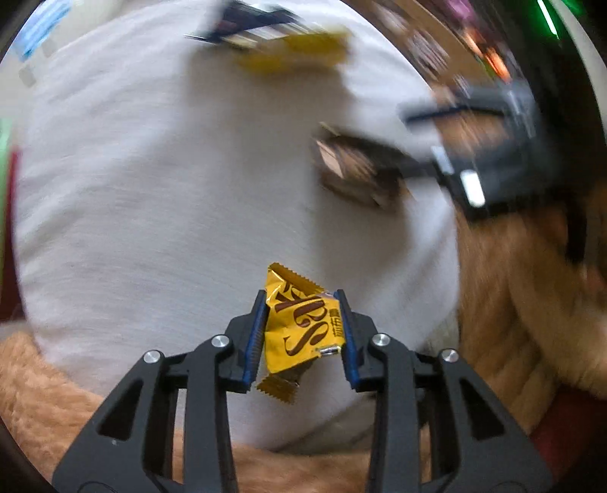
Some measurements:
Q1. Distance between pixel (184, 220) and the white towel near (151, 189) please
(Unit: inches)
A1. 1.2 in

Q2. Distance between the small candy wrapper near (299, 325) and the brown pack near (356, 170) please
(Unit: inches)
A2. 4.0 in

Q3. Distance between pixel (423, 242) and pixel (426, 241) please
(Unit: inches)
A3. 0.2 in

